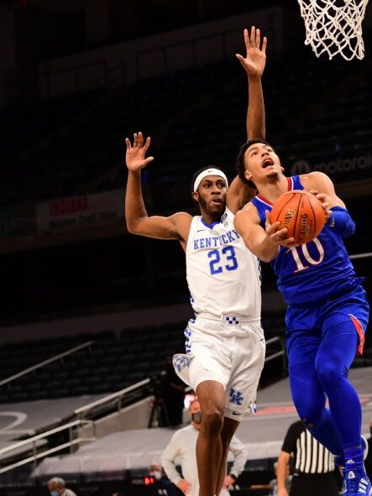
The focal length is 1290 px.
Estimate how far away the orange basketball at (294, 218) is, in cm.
685.5
